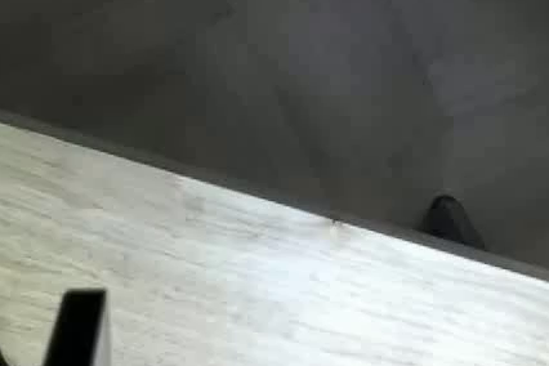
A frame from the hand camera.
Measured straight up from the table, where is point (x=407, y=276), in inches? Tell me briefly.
Its height is 0.0 inches.
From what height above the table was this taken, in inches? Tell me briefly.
The camera is at 22.4 inches.
